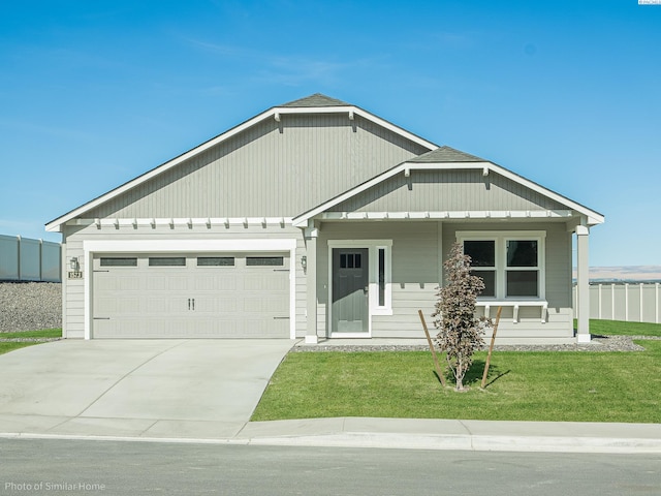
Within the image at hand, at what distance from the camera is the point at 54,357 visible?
56.5 feet

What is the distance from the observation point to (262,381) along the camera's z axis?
47.8 ft

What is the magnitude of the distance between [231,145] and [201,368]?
23.6 ft

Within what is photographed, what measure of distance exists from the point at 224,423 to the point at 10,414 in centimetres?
360

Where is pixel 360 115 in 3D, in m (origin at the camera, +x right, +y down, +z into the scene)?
(0.82, -3.59, 20.78)

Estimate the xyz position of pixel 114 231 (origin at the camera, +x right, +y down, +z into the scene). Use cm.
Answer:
(-578, -43, 2055)

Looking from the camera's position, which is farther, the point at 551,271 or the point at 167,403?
the point at 551,271

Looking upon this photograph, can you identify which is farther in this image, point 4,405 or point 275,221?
point 275,221

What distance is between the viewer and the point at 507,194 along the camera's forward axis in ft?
60.7

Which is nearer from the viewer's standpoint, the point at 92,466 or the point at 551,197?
the point at 92,466

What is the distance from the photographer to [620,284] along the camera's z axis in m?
36.3

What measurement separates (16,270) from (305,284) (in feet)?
75.5

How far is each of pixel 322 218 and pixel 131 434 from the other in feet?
27.9

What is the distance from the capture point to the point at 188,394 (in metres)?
13.9

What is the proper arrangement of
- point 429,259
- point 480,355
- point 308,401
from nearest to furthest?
point 308,401 < point 480,355 < point 429,259

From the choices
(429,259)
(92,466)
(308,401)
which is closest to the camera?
(92,466)

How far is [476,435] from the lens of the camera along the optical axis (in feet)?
34.8

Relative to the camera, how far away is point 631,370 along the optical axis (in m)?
15.1

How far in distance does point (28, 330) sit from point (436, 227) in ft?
50.7

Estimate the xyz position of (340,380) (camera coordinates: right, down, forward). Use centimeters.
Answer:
(18, 249, 1445)

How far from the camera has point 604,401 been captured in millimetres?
13086

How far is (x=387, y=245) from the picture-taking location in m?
19.8

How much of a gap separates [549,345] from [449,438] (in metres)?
8.37
